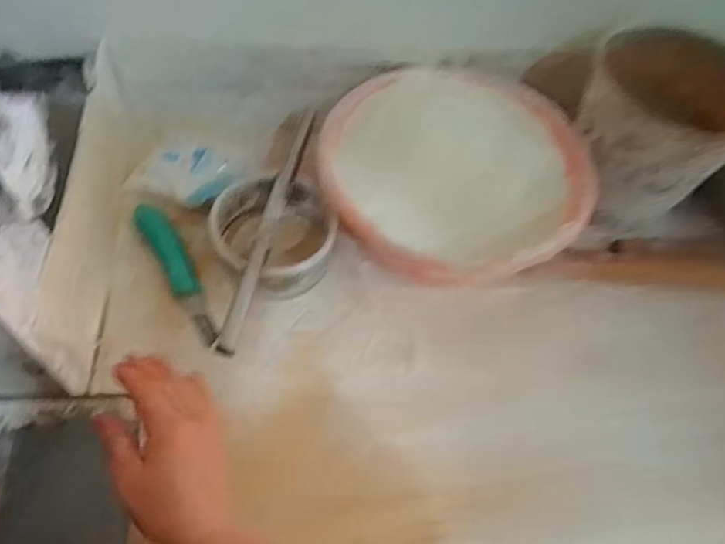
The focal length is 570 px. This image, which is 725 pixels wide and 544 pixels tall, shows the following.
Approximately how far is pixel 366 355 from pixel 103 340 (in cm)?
25.9

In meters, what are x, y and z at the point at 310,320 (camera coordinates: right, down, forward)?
(-0.053, 0.049, 0.576)

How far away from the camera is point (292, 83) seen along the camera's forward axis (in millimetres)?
650

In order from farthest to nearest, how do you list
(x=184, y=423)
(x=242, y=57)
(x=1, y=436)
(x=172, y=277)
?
(x=242, y=57)
(x=172, y=277)
(x=1, y=436)
(x=184, y=423)

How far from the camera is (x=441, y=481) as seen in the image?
510 mm

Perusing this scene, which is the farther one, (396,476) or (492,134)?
(492,134)

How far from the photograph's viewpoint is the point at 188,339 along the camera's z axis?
550 mm

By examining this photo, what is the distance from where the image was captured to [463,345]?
1.879 feet

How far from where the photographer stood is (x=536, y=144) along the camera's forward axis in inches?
23.20

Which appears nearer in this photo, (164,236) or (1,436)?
(1,436)

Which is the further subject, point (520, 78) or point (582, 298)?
point (520, 78)

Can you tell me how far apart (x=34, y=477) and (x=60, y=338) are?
0.404 ft

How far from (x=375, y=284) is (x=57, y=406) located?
323 mm

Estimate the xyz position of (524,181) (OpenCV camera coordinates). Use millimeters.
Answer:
(162, -91, 582)

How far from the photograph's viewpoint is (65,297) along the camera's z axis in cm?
47.8

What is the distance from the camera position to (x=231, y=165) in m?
0.656

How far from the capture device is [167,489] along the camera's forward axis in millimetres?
369

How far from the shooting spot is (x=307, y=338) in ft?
1.859

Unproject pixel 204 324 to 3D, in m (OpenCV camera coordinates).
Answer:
(-0.159, 0.053, 0.563)

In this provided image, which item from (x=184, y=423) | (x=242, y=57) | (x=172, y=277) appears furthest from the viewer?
(x=242, y=57)

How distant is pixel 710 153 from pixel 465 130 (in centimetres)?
21.8

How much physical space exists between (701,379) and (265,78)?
0.587 m

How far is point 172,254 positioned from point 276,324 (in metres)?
0.135
